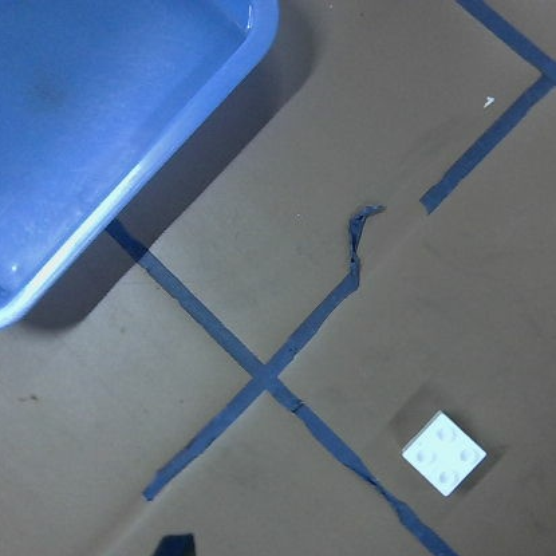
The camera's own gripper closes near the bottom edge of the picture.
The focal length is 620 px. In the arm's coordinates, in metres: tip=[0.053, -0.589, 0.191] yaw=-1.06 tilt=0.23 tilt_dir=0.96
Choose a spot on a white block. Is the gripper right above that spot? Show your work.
White block: pixel (442, 452)
Where the gripper would land: (395, 455)
Error right in the picture ≈ 0.026 m
Error up in the picture ≈ 0.003 m
Picture right, in the arm's axes = (cos(yaw), sin(yaw)) = (cos(-1.06), sin(-1.06)) = (0.489, -0.872)
Picture up, in the arm's axes = (-sin(yaw), cos(yaw)) = (0.872, 0.489)
Move = error right × picture right + error up × picture up = 0.026 × (0.489, -0.872) + 0.003 × (0.872, 0.489) = (0.015, -0.021) m
Goal = tip + move = (0.053, -0.589) + (0.015, -0.021) = (0.068, -0.610) m
Length of the move = √(0.015² + (-0.021)²) = 0.026 m
Lined up (within 0.02 m)? 0.026 ≥ 0.02, so no
